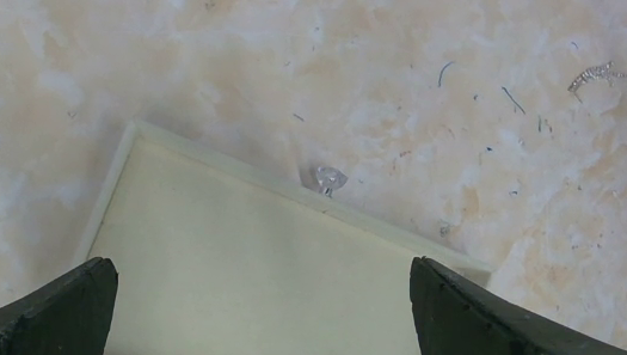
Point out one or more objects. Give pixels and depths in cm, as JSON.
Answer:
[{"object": "plain shallow tray", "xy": [223, 314], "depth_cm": 28.5}]

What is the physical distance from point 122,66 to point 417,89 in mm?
182

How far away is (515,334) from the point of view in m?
0.092

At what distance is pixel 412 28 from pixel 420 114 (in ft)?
0.182

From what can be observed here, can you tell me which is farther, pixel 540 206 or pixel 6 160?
pixel 540 206

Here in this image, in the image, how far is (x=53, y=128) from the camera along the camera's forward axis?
266mm

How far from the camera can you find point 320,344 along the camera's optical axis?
302 millimetres

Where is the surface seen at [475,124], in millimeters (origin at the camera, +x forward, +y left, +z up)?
(353, -105, 34)

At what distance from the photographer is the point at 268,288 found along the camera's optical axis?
0.968 feet

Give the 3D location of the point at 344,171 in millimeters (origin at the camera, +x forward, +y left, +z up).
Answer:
(320, -18, 3)

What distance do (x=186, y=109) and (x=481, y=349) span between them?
22.8 cm

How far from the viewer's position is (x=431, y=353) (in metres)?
0.131

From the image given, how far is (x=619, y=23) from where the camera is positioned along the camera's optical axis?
399mm

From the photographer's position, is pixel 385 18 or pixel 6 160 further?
pixel 385 18

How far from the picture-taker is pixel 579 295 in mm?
370

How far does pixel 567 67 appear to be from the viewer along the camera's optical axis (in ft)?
1.250

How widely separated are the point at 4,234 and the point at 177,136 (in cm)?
10.5

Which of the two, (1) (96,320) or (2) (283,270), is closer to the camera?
(1) (96,320)
